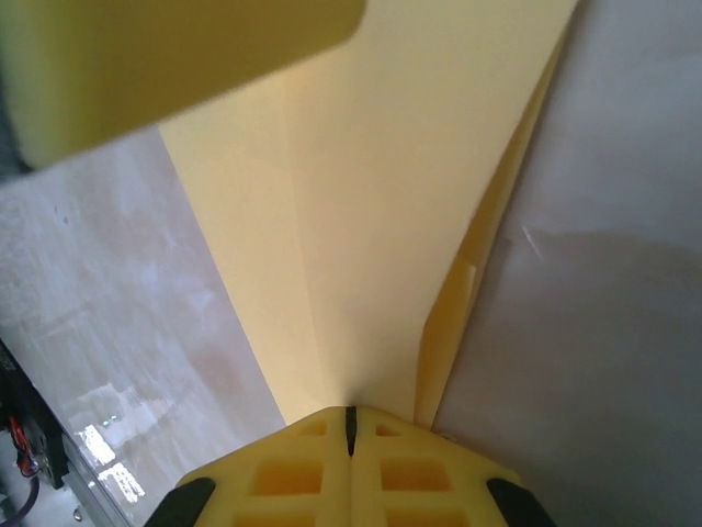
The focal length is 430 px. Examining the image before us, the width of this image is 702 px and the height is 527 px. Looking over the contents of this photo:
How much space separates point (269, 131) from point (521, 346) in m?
0.062

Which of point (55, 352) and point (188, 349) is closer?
point (188, 349)

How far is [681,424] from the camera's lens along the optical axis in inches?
2.14

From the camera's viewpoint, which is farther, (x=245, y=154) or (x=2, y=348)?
(x=2, y=348)

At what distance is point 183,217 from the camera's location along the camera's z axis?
118mm

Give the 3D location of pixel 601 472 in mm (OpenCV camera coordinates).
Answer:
(37, 30, 63)

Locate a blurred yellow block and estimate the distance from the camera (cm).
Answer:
[166,66], 3.4 cm

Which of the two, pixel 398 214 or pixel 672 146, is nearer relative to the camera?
pixel 672 146

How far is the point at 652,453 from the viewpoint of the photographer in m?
0.058

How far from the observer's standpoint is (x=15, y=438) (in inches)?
13.79

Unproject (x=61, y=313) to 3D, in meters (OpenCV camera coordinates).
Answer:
(-0.149, 0.023, 0.220)

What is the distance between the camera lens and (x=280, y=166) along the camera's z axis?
0.088 meters

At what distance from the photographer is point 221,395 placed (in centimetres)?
13.2

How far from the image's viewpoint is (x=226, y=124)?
0.096 metres

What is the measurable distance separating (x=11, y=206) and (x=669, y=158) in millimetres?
282

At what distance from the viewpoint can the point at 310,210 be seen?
8.6cm

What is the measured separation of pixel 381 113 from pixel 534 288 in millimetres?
36
